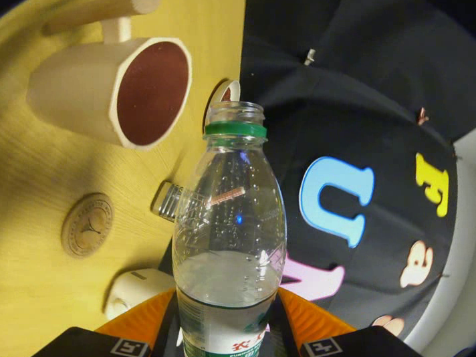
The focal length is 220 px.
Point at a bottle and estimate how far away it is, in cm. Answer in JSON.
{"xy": [229, 246], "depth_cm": 9.4}
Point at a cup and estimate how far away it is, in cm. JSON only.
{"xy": [110, 85], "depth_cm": 6.6}
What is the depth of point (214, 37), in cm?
30.7
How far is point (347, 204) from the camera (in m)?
0.694
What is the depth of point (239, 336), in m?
0.099
